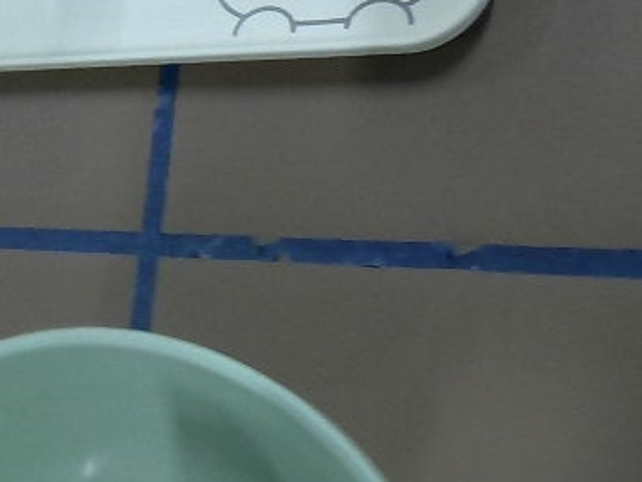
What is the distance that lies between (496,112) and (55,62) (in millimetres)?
196

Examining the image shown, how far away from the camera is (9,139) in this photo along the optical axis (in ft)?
1.287

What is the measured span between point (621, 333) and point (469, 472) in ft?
0.228

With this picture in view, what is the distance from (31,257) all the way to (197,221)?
0.083 m

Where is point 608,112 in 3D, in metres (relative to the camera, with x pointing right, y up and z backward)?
(0.099, 0.044, -0.282)

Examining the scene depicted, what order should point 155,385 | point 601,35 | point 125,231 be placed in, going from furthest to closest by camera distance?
point 125,231
point 601,35
point 155,385

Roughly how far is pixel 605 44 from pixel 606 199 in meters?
0.056

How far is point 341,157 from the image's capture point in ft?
1.056

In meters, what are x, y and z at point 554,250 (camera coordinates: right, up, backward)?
(0.080, -0.003, -0.281)

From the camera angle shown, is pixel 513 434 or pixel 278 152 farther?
pixel 278 152

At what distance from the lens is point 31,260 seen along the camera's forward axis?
374 millimetres

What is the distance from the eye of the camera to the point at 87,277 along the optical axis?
1.183 ft

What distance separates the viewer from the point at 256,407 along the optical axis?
0.608ft

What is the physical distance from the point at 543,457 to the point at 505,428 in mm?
15

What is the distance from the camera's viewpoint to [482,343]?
0.940 feet

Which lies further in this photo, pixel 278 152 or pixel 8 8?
pixel 8 8

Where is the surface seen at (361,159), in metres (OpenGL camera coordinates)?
(0.016, 0.031, -0.318)

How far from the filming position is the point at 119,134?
36.7cm

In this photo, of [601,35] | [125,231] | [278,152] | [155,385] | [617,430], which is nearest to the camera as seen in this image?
[155,385]

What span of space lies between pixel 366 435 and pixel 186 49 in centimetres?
17.5

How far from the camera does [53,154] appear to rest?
1.248ft

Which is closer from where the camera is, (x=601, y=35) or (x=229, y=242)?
(x=601, y=35)

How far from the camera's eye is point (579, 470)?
266 millimetres
